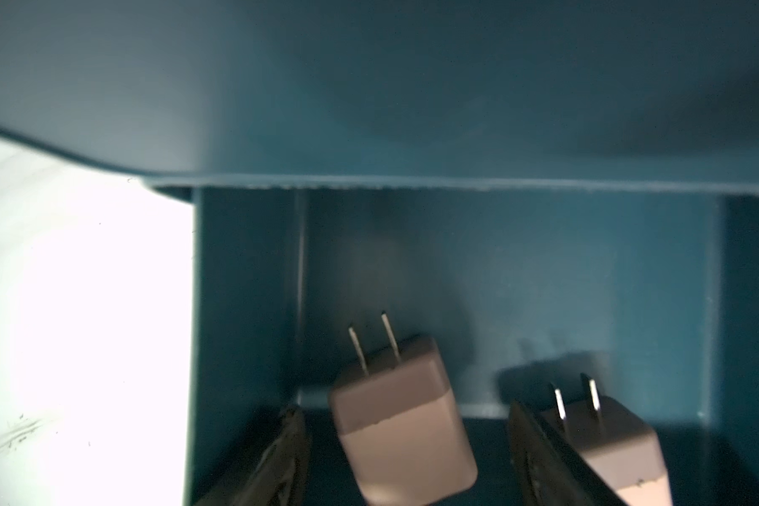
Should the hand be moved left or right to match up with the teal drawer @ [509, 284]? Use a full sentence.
Relative to my fingers, the teal drawer @ [509, 284] is on my right.

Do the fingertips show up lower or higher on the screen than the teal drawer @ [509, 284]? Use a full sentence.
In the image, the fingertips appear lower than the teal drawer @ [509, 284].

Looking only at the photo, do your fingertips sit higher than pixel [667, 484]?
Yes.

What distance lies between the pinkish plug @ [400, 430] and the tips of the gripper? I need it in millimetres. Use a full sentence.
The Euclidean distance from the gripper fingertips to the pinkish plug @ [400, 430] is 5 millimetres.

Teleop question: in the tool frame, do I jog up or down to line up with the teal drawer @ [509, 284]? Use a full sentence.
In the gripper's frame, the vertical direction toward the teal drawer @ [509, 284] is up.

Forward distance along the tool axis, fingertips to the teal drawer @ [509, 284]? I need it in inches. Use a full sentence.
Along the tool axis, the teal drawer @ [509, 284] sits beyond the tool tip by 1.6 inches.

